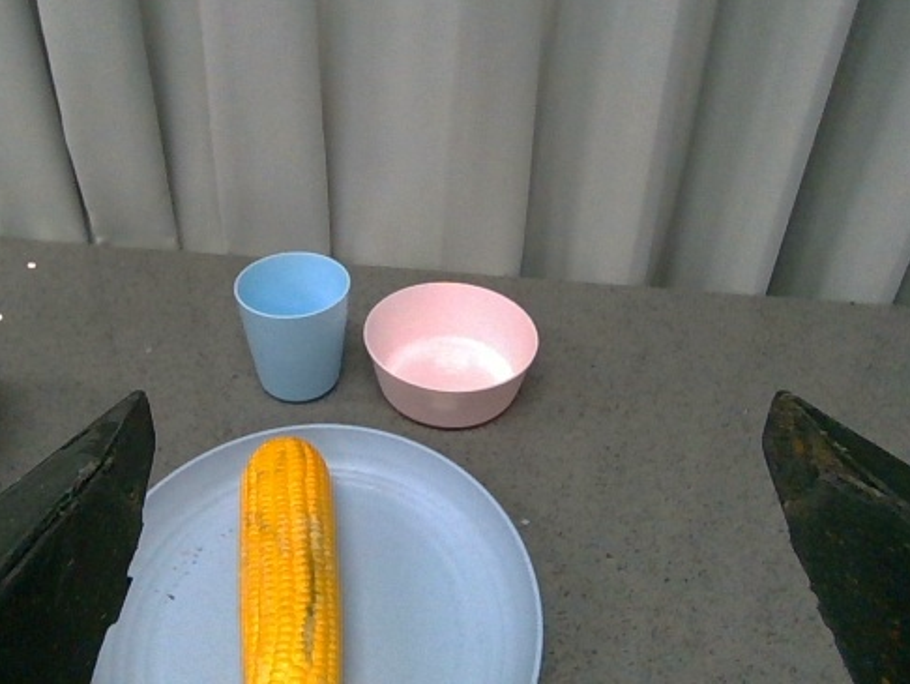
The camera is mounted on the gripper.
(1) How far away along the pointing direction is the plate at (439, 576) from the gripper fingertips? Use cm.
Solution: around 17.7 centimeters
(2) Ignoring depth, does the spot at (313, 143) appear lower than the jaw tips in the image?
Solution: no
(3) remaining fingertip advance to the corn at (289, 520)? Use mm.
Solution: around 175 millimeters
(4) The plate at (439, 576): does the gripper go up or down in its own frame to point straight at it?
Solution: down
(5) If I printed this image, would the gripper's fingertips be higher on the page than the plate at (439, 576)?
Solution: yes
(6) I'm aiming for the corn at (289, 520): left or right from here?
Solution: left
